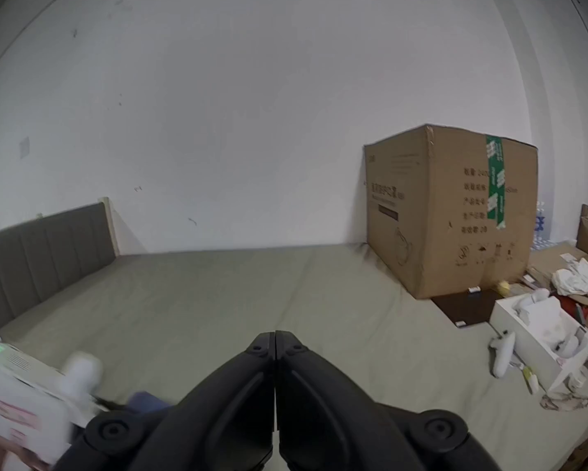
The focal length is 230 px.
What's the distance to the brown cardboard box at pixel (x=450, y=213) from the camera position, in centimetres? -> 56.3 cm.
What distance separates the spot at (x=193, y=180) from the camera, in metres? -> 1.127 m.
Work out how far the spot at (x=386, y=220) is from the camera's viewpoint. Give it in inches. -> 35.3 in.
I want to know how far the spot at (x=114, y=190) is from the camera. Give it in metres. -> 1.129 m.
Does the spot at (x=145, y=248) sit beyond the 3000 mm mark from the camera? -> No.
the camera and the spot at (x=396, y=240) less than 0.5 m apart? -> No.
